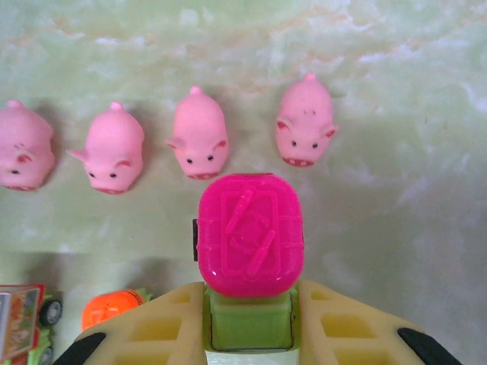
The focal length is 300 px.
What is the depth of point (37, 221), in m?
0.17
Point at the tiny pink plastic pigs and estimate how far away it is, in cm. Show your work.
Location: (198, 136)
Edge pixels: (180, 102), (220, 171)
Apparent size = √((220 - 180)² + (171 - 102)²) = 80 px
Real size ≈ 4.4 cm
Distance = focal length × real size / apparent size = 300 × 4.4 / 80 = 16.5 cm
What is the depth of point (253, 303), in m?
0.07
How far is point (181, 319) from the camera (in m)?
0.07
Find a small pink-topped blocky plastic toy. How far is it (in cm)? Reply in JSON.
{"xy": [251, 236], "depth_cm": 6.8}
